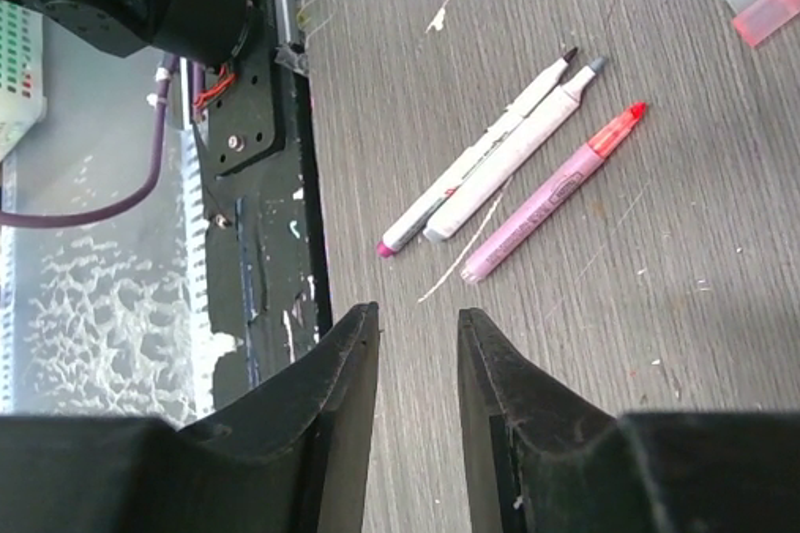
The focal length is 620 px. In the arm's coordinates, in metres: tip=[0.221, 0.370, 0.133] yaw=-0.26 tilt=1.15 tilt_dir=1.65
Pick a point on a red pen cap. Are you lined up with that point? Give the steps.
Red pen cap: pixel (608, 139)
Spot straight below the gripper: (602, 331)
Offset right in the picture ≈ 0.010 m
Offset up in the picture ≈ 0.075 m
Picture right, in the arm's axes = (cos(yaw), sin(yaw)) = (cos(-0.26), sin(-0.26)) = (0.966, -0.257)
Picture up, in the arm's axes = (-sin(yaw), cos(yaw)) = (0.257, 0.966)
Move = offset right · picture right + offset up · picture up = 0.010 · (0.966, -0.257) + 0.075 · (0.257, 0.966) = (0.029, 0.070) m
Target = tip + move = (0.221, 0.370) + (0.029, 0.070) = (0.250, 0.440) m
Distance to move = √(0.029² + 0.070²) = 0.076 m
Lined up (within 0.02 m)? 0.076 ≥ 0.02, so no
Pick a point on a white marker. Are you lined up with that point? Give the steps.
White marker: pixel (562, 103)
Spot straight below the gripper: (602, 331)
Offset right in the picture ≈ -0.008 m
Offset up in the picture ≈ 0.094 m
Picture right, in the arm's axes = (cos(yaw), sin(yaw)) = (cos(-0.26), sin(-0.26)) = (0.966, -0.257)
Picture up, in the arm's axes = (-sin(yaw), cos(yaw)) = (0.257, 0.966)
Move = offset right · picture right + offset up · picture up = -0.008 · (0.966, -0.257) + 0.094 · (0.257, 0.966) = (0.016, 0.093) m
Target = tip + move = (0.221, 0.370) + (0.016, 0.093) = (0.237, 0.463) m
Distance to move = √(0.016² + 0.093²) = 0.094 m
Lined up (within 0.02 m)? 0.094 ≥ 0.02, so no
